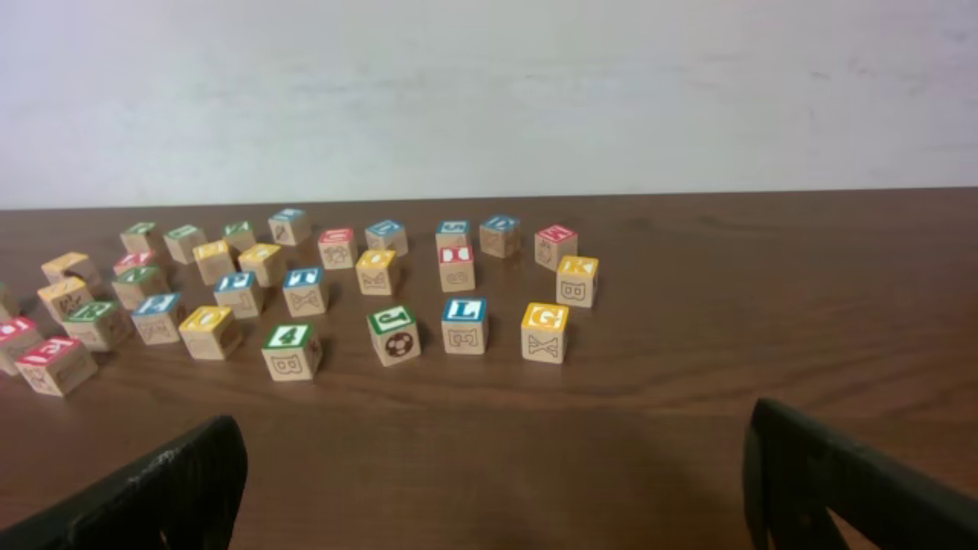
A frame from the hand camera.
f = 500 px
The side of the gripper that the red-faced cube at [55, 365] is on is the left.
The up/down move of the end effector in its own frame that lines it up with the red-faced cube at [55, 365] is 13.6 cm down.
